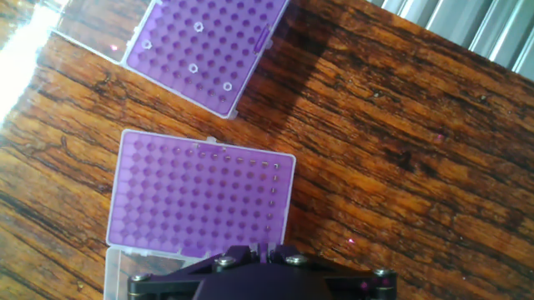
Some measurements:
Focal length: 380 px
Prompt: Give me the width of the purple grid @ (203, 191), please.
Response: ~8.2 cm

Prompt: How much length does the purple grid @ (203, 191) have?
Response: ~12.3 cm

